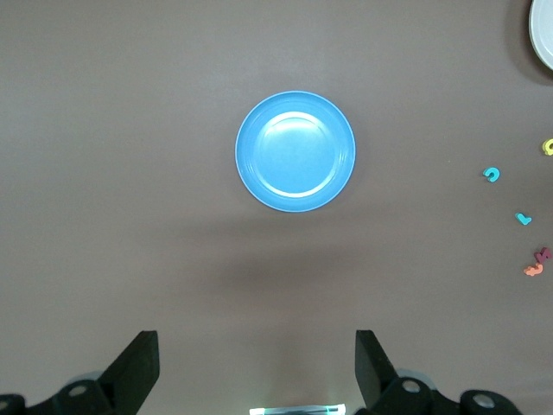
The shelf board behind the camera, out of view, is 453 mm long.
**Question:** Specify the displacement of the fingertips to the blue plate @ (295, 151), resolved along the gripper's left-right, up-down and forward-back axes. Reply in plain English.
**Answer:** The fingertips need to go 37 millimeters to the right, 127 millimeters up and 419 millimeters forward.

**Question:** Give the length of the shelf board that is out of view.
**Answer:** 453 mm

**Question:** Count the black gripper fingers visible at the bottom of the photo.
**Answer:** There are two black gripper fingers.

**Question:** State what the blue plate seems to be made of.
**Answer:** Glossy plastic, it seems

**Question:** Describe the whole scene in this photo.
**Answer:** The view looks toward a plain grey-brown surface with a round blue plate above the middle and part of a white round object at the top right corner. Several small colourful pieces are scattered along the right side. Two black gripper fingers reach in from the bottom, with a shiny pale strip between them at the edge.

